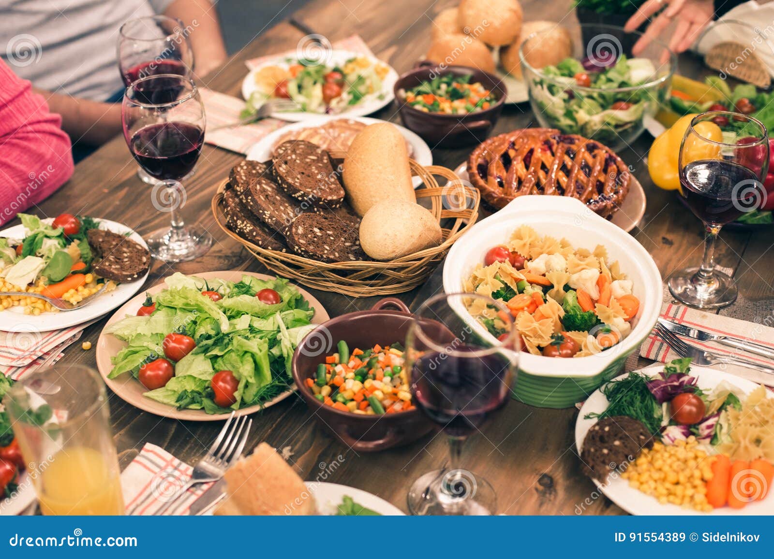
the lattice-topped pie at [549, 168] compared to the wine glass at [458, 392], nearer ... the wine glass
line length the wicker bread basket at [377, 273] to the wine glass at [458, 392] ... 0.34 meters
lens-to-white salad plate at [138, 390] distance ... 1.14 meters
